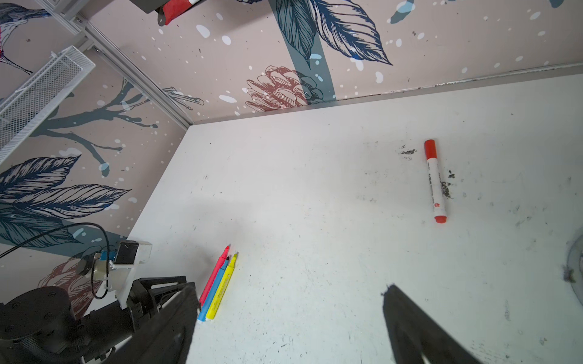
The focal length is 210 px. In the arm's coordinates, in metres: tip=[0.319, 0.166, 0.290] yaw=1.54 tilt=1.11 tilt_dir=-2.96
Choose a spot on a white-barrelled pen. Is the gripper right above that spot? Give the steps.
White-barrelled pen: at (435, 182)
Where the gripper would land: (361, 317)
Error right in the image ≈ 0.156 m
Error up in the image ≈ 0.173 m
Image right, in the arm's axes = (cos(yaw), sin(yaw)) = (cos(1.54), sin(1.54)) = (0.031, 1.000)
Image up, in the arm's axes = (-sin(yaw), cos(yaw)) = (-1.000, 0.031)
Move = error right × image right + error up × image up = 0.156 × (0.031, 1.000) + 0.173 × (-1.000, 0.031) = (-0.168, 0.161) m
Goal = tip + move = (0.319, 0.166) + (-0.168, 0.161) = (0.151, 0.327) m
Distance to move = √((-0.168)² + 0.161²) = 0.233 m
Lined up (within 0.02 m)? 0.233 ≥ 0.02, so no
